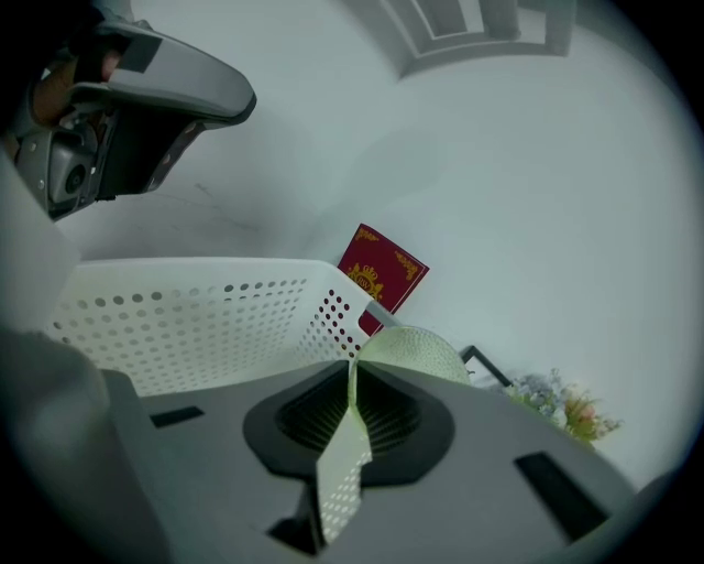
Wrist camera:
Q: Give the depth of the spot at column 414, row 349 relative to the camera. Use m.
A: around 0.118 metres
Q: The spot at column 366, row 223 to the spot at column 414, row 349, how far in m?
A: around 0.412 metres
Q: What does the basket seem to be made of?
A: White plastic
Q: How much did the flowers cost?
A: I can't tell the price of the flowers from a photo.
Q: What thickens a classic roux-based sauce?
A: Flour cooked in fat
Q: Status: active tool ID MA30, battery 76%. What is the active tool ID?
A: MA30
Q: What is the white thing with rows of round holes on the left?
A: It's a plastic basket.
